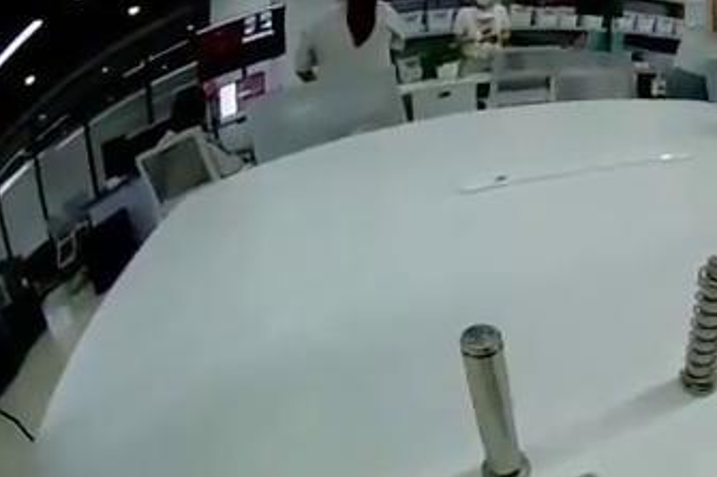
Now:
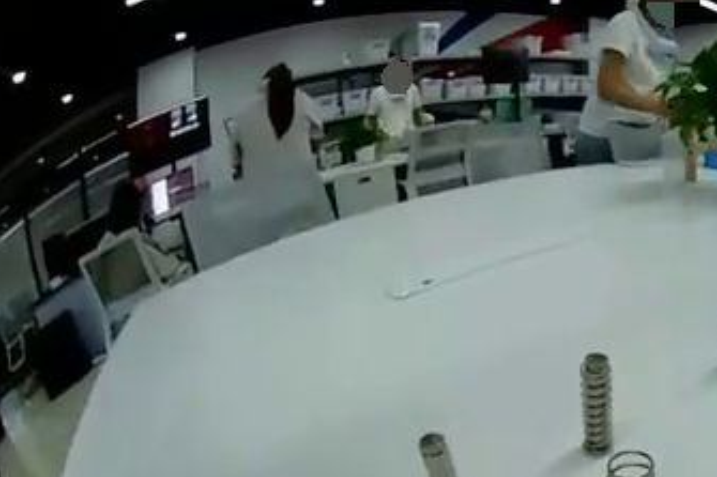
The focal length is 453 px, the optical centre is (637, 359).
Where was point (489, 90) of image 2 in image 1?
[580, 21]
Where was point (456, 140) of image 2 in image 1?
[543, 65]
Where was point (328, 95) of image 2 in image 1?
[412, 12]
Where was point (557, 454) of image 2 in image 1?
[645, 385]
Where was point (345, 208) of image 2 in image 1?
[421, 115]
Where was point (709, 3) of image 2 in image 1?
out of view
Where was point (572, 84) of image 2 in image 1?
[666, 26]
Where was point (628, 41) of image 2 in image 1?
out of view
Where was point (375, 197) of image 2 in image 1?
[453, 109]
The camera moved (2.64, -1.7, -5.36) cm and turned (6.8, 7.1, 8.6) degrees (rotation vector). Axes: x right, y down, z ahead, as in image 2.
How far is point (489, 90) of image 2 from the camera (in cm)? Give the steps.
Same point in image 1: (580, 21)
Lens distortion: too large to triangulate
Depth ≈ 449.5 cm
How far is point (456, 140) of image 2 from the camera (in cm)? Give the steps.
Same point in image 1: (543, 65)
Lens distortion: too large to triangulate
Depth ≈ 254.2 cm
